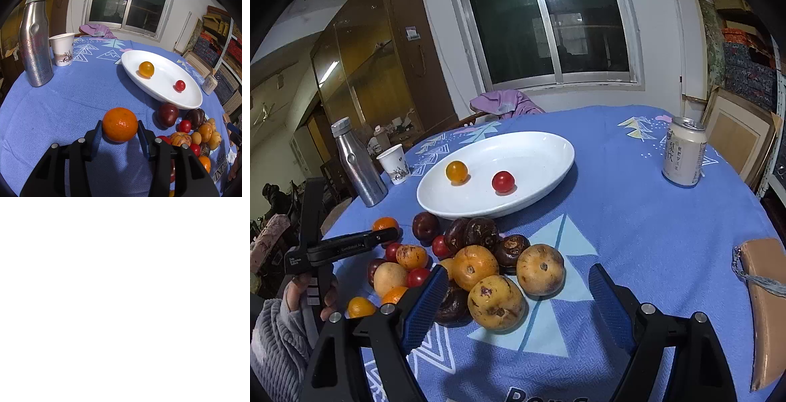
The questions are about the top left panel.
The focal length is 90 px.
In this picture, how far from the camera is the orange at (x=120, y=124) in centimeters? Tell me briefly.
Relative to the camera, the orange at (x=120, y=124) sits at a depth of 9.6cm.
What's the depth of the red cherry tomato at (x=180, y=85) in this frame in centimeters? Tell me briefly.
The distance between the lens and the red cherry tomato at (x=180, y=85) is 20.2cm.
So how far away from us is pixel (x=111, y=104) in this picture in centimeters? Tell me briefly.
Pixel (x=111, y=104) has a depth from the camera of 15.8cm.
